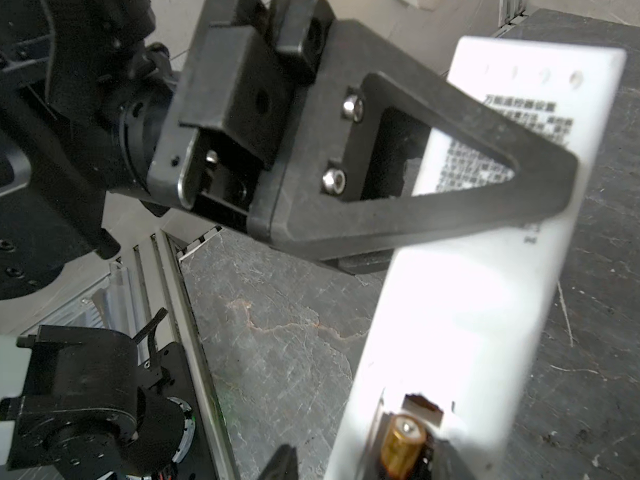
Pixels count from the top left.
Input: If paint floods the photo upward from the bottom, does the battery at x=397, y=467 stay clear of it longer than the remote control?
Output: no
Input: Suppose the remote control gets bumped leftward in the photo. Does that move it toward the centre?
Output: yes
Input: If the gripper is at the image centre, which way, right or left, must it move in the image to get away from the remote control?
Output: left
